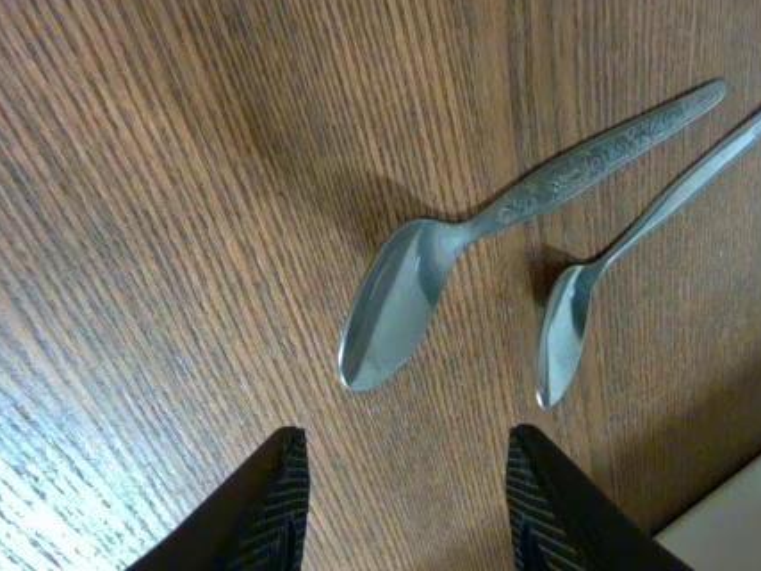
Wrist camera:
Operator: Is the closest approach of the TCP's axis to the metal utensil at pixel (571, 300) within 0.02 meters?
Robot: no
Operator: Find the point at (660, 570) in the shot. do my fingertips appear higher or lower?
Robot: higher
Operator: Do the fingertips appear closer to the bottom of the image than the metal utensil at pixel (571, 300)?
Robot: yes
